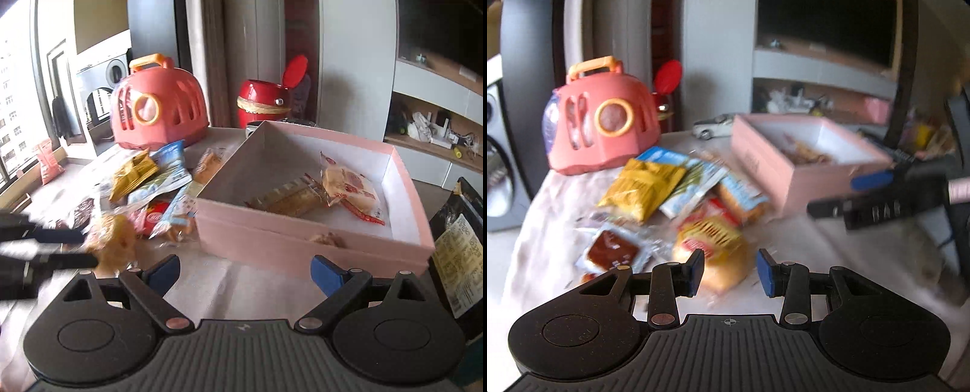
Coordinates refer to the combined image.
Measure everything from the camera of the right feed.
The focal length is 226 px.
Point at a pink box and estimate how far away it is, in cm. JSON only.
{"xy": [768, 169], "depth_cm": 26.8}
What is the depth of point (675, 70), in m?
0.929
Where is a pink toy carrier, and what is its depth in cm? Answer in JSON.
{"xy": [604, 121], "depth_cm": 27.3}
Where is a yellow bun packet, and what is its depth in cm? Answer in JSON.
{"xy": [716, 253], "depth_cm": 16.8}
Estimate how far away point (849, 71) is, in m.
1.496
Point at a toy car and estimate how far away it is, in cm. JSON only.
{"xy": [713, 127], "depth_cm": 43.0}
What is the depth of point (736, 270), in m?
0.169
